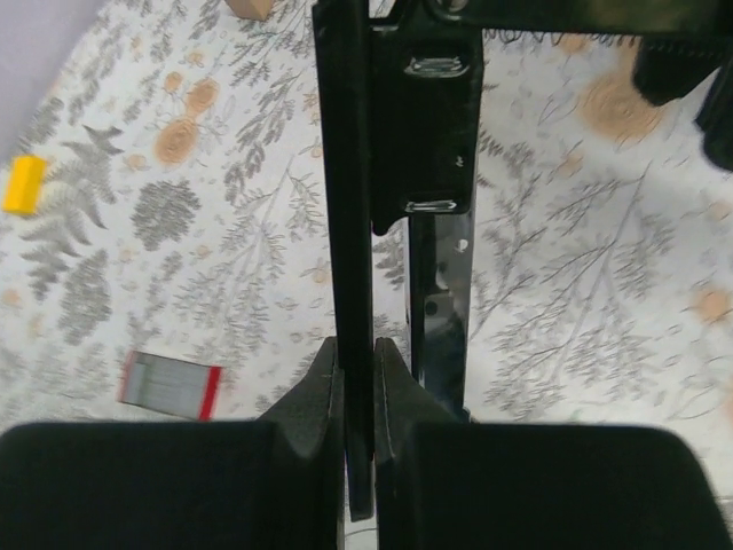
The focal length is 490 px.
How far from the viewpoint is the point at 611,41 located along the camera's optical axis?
0.938 ft

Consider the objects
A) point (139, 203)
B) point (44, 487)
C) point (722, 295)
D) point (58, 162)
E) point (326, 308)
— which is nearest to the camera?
point (44, 487)

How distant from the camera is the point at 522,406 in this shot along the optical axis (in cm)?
25.3

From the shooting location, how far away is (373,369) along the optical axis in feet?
0.372

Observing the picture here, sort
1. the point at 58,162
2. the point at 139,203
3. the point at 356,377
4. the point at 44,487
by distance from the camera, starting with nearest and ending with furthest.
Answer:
the point at 44,487, the point at 356,377, the point at 139,203, the point at 58,162

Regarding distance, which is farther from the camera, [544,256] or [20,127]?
[20,127]

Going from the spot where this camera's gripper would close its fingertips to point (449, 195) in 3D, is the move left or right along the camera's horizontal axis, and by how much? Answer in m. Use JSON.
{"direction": "right", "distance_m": 0.019}

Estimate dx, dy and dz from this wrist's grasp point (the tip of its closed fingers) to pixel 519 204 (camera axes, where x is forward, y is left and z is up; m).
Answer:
(0.131, -0.088, 0.060)

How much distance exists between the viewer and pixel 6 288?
1.357ft

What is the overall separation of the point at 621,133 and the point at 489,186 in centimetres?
7.6

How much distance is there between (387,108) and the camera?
0.328ft

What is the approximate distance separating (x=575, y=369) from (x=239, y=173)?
0.256 metres

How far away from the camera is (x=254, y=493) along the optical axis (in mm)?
33

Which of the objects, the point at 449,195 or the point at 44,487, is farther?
the point at 449,195

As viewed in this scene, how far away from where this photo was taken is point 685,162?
0.838ft

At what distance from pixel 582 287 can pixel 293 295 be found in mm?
171

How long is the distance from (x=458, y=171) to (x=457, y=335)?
4.5cm

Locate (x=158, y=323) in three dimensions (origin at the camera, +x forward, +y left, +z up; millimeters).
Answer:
(348, 147, -34)

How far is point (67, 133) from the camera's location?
437 mm

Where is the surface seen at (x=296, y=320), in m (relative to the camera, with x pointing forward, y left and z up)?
(0.311, 0.044, -0.029)

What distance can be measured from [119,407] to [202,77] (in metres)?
0.259

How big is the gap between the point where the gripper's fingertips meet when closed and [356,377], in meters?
0.039

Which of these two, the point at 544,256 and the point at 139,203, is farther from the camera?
the point at 139,203

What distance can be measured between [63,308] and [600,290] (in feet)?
1.254

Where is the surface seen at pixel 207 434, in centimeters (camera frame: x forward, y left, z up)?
(3.4, 1.1, -1.1)

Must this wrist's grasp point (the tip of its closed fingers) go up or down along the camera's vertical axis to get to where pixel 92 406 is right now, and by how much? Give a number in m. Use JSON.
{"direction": "down", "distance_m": 0.073}

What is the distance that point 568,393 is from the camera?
0.247 m
